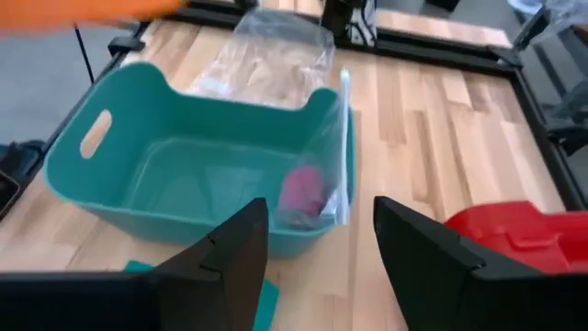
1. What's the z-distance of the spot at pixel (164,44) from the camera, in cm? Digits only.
55.0
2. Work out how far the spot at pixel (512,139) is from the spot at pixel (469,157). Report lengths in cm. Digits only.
10.2
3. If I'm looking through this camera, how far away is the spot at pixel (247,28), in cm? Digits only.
53.0
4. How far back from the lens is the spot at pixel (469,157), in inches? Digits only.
18.2
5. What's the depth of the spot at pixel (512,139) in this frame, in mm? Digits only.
495
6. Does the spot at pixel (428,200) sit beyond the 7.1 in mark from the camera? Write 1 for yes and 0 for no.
1
